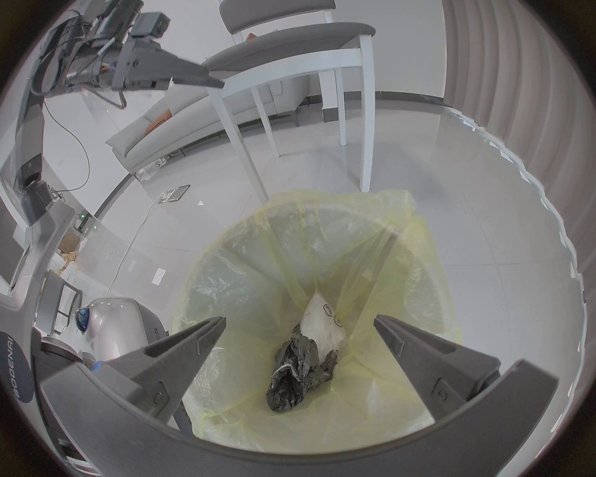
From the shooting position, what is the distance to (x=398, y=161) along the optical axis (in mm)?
555

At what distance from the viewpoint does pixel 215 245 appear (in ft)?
0.508

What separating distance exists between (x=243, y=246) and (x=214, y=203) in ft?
1.979

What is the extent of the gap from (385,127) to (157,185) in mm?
1818

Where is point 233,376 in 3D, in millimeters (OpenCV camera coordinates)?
(-63, 133, 121)

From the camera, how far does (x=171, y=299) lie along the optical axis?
1.354ft

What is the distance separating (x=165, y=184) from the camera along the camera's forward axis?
40.86 inches

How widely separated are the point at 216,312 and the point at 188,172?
1279 millimetres

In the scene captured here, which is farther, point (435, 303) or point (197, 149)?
point (197, 149)

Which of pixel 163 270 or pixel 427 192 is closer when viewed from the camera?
pixel 427 192

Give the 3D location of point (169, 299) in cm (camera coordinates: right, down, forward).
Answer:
(-41.2, 19.5, 41.3)

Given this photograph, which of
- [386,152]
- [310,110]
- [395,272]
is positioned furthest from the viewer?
[310,110]

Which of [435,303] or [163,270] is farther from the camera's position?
[163,270]

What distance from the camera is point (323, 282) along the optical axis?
22.2 cm

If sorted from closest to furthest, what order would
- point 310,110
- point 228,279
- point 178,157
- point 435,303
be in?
point 435,303 → point 228,279 → point 310,110 → point 178,157

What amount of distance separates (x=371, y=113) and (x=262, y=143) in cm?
81.8

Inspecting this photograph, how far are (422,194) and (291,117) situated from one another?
4.168ft

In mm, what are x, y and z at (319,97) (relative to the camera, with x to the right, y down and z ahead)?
(225, -1511, 1372)

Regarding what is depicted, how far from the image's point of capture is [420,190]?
44.4 centimetres

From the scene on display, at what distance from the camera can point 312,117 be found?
3.569 feet

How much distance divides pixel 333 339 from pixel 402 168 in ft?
2.051

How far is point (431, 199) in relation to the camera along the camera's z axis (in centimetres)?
41.4

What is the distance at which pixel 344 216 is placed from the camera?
152 millimetres
